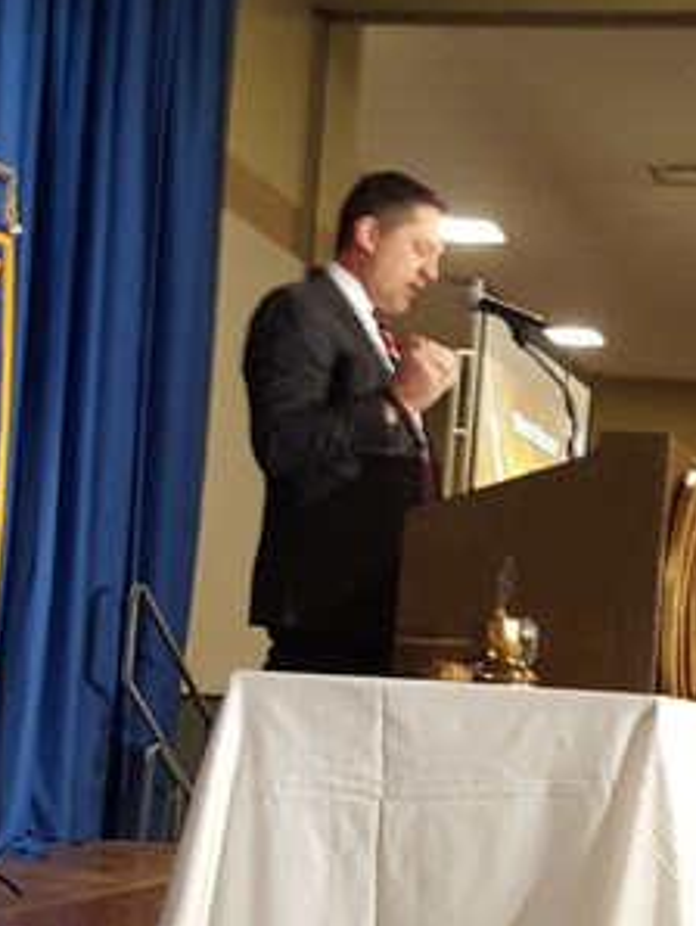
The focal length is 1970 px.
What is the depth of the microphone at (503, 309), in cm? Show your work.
Edges: (470, 292), (545, 335)
Real size across the line of sight ≈ 9.0 cm
Size in the image = sqrt((545 - 470)^2 + (335 - 292)^2) = 86 px
Distance from the camera = focal length * real size / size in the image = 1970 * 9.0 / 86 = 206.2 cm
